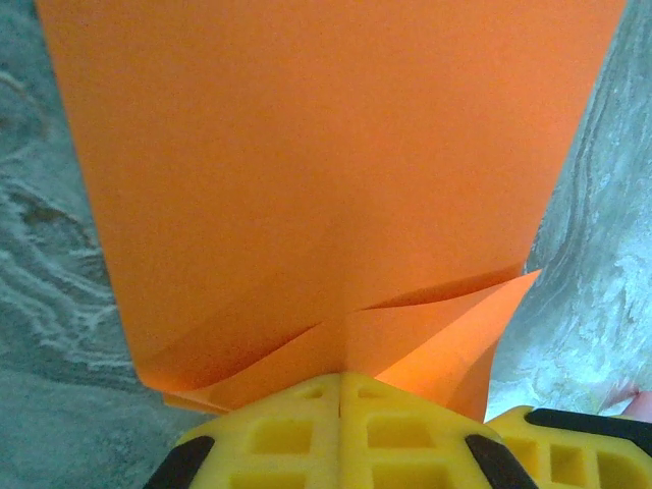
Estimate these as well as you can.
Prompt: Is the spot at pixel 546,377 more distant from the camera than 400 mm? (yes/no)
Response: no

Prompt: From where this photo was taken, how far away is the spot at pixel 558,344?
Response: 187 mm from the camera.

Prompt: Order the spot at pixel 354,182 and the spot at pixel 563,108 by distance to the camera: which is closest?
Response: Should be the spot at pixel 354,182.

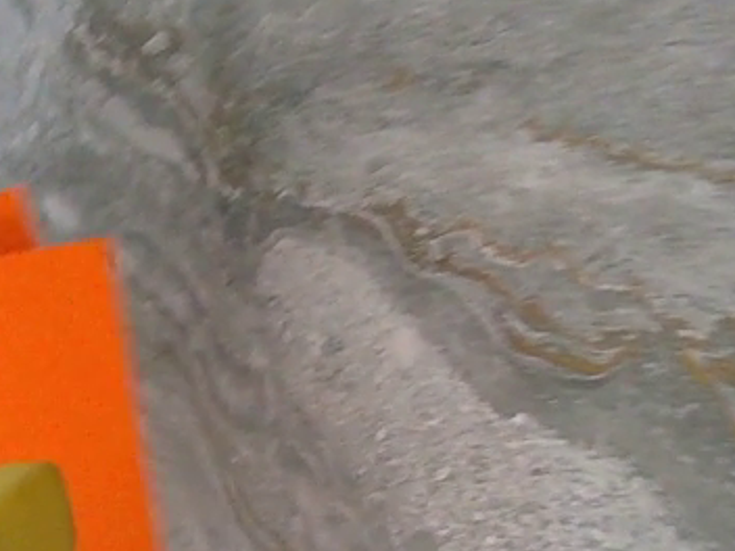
Prompt: Is the spot at pixel 700,483 more distant from the camera than 300 mm? (yes/no)
Response: no

Prompt: From where this photo was taken, how far away is the spot at pixel 721,549?
Response: 172 mm from the camera.

Prompt: Order the spot at pixel 422,468 and the spot at pixel 188,38 by distance to the camera: which is closest?
Response: Should be the spot at pixel 422,468.

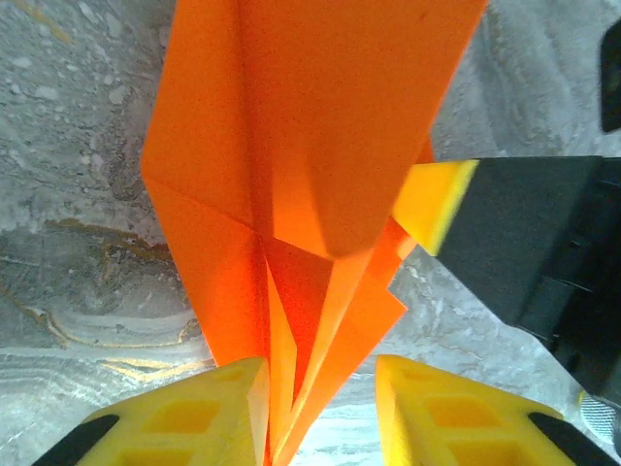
Prompt: Is the spot at pixel 479,356 more distant from the camera than 100 mm? (yes/no)
Response: yes

Prompt: From where this photo was taken, how far away is the spot at pixel 242,229?
Response: 118 mm from the camera.

Prompt: Order the spot at pixel 45,239 and the spot at pixel 221,362 by distance to the camera: which is closest?
Response: Should be the spot at pixel 45,239.

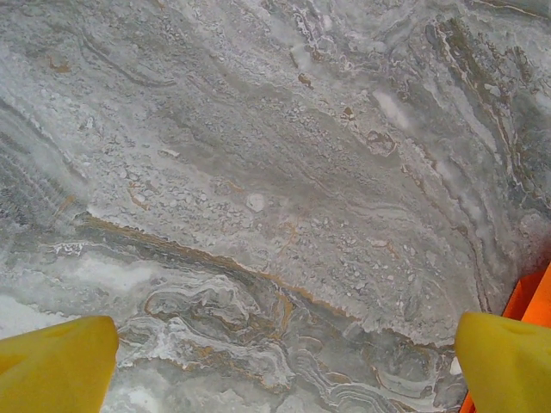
Prompt: Is the spot at pixel 125,319 more distant from the camera than 330 mm? (yes/no)
Response: no

Prompt: From where this photo was taken, how far away is the spot at pixel 191,132?
Response: 185 mm from the camera.

Prompt: Order the spot at pixel 244,346 and the spot at pixel 489,328 by distance to the camera: which is closest?
Response: Should be the spot at pixel 489,328.

